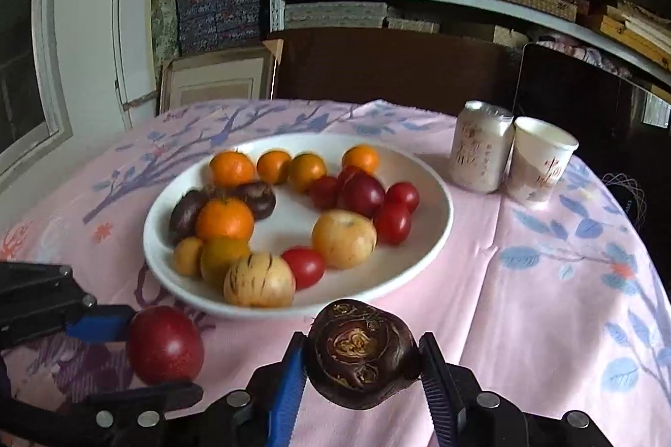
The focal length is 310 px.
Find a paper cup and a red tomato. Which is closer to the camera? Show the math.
Paper cup: at (544, 148), depth ≈ 25.2 cm
Red tomato: at (307, 265), depth ≈ 19.1 cm
Depths: 19.1 < 25.2
Answer: red tomato
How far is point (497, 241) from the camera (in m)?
0.258
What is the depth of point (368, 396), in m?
0.101
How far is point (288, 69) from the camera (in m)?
1.008
